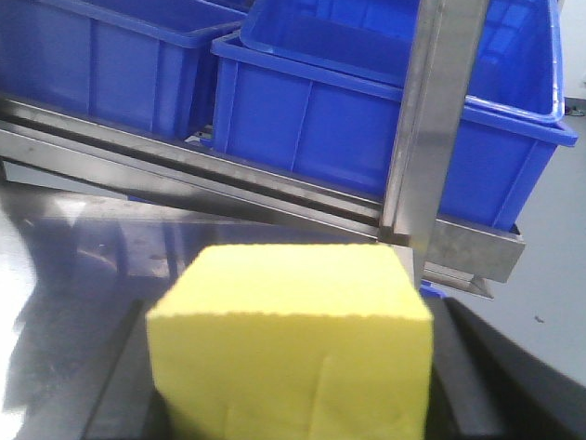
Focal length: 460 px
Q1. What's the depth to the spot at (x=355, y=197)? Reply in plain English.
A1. Around 62.6 centimetres.

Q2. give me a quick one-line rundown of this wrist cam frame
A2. A blurry yellow object fills the lower foreground over a shiny metal surface, with blue plastic bins on a metal rack behind it.

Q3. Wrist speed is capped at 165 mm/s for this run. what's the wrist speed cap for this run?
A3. 165 mm/s

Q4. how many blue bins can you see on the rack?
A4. two

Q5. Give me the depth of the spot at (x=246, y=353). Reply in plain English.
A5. The spot at (x=246, y=353) sits about 8.0 centimetres away.

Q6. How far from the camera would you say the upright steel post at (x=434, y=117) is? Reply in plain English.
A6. I'd estimate 52.0 centimetres.

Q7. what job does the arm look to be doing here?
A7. probably handling a yellow object

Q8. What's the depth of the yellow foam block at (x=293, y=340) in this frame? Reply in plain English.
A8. Roughly 7.8 centimetres from the viewpoint.

